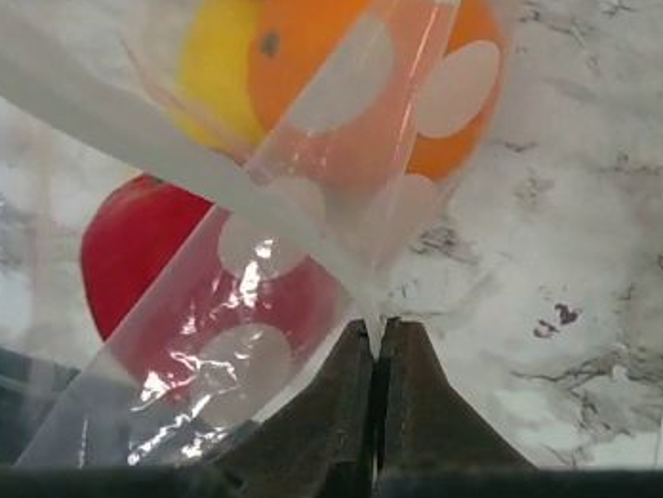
Input: Compute the depth of the spot at (50,367) in camera coordinates. I need it in centimetres. Reply in plain English.
Output: About 40.5 centimeters from the camera.
Input: Check whether the distance from the camera to the spot at (117,279) exceeds 10 centimeters.
Output: yes
Input: In the actual world, the spot at (241,464) is how far from the spot at (113,290)? I need it in centimetres. Reply in plain English.
Output: It comes to 14.3 centimeters.
Input: Of the two, the spot at (241,464) and the spot at (330,371), which is closest to the camera? Reply in plain English.
Output: The spot at (241,464) is closest.
Input: The spot at (10,353) or the spot at (113,290), farther from camera? Reply in plain English.
Output: The spot at (10,353) lies farther out.
Input: Measure how far the spot at (10,353) and the spot at (330,371) are from each other. I need it in centimetres. Reply in plain English.
Output: It comes to 34.2 centimeters.
Input: Between the spot at (117,279) and the spot at (50,367), what's the distance? I need it in centimetres. Reply in plain English.
Output: roughly 21.6 centimeters
Input: Looking at this photo, what's the depth of the spot at (614,443)? I need it in centimetres. Reply in plain English.
Output: About 30.9 centimeters.
